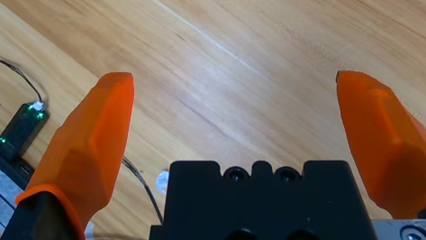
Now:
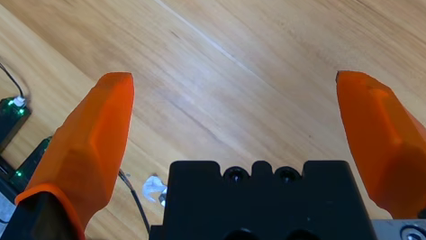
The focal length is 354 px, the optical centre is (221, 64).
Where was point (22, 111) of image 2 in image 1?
[41, 115]
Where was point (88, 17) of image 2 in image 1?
[99, 25]
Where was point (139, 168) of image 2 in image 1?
[151, 164]
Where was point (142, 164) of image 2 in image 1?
[154, 160]
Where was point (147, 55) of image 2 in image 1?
[155, 57]
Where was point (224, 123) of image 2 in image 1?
[230, 118]
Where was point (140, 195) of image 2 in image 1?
[153, 190]
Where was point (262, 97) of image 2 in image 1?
[264, 92]
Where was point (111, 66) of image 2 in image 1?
[122, 69]
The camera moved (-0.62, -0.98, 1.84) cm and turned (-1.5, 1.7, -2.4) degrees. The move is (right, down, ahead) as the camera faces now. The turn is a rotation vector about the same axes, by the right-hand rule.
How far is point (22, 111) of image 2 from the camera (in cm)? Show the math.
Same point in image 1: (41, 115)
Lens distortion: small
Without the rotation = (41, 115) rotated by (1.5, -1.7, 2.4) degrees = (26, 98)
Shift in y = 98 - 111 = -13 px
Pixels from centre = 98 - 64 = 34 px
Depth = (focal length * move down - pixels from centre * move ahead) / shift = (354 * (-0.98) - 34 * 1.84) / (-13) = (-346.92 - 62.56) / (-13) = -409.48 / (-13) = 31.5 cm
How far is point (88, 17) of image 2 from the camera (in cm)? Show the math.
Same point in image 1: (99, 25)
Lens distortion: small
Without the rotation = (99, 25) rotated by (1.5, -1.7, 2.4) degrees = (89, 10)
Shift in y = 10 - 17 = -7 px, too small to triangulate
Depth by eye ≈ 30.7 cm
